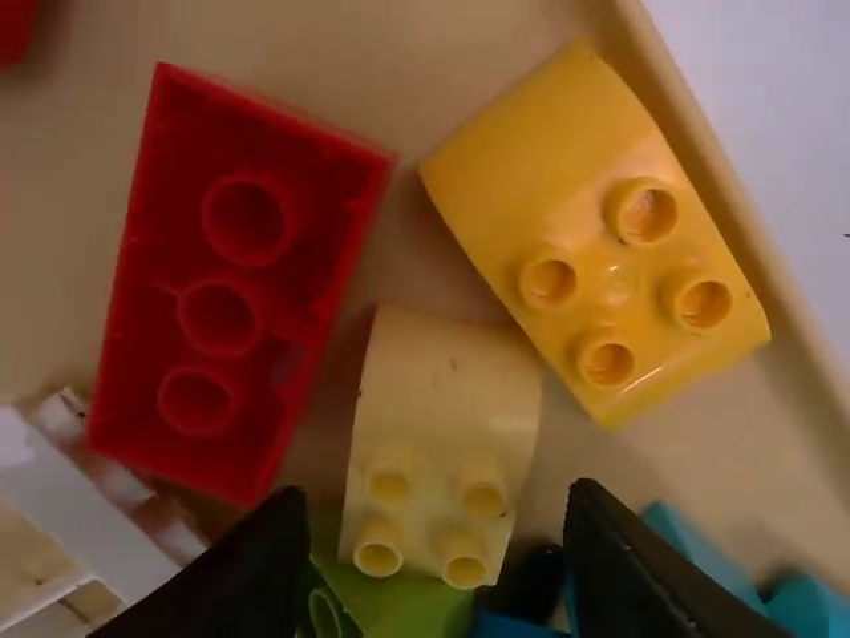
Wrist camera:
<question>When the deeper yellow block near (598, 226) and the pale yellow block near (445, 379) are slid together sideways, which edge of the pale yellow block near (445, 379) makes contact, right or left?</question>
<answer>right</answer>
<question>If a gradient fades the image to black at its top edge, which of the red block near (312, 186) or the pale yellow block near (445, 379) would be dimmed more?</question>
<answer>the red block</answer>
<question>Ranking the objects by how close they appear to the image's bottom edge, closest first, does the red block near (312, 186) rank above the pale yellow block near (445, 379)?</question>
<answer>no</answer>
<question>If the red block near (312, 186) and the pale yellow block near (445, 379) were both pushed rightward across the camera's view, which of the red block near (312, 186) or the pale yellow block near (445, 379) would be in the lead?</question>
<answer>the pale yellow block</answer>
<question>Reading the scene right to left like a line of text, which comes first, the red block near (312, 186) or the deeper yellow block near (598, 226)?</question>
<answer>the deeper yellow block</answer>
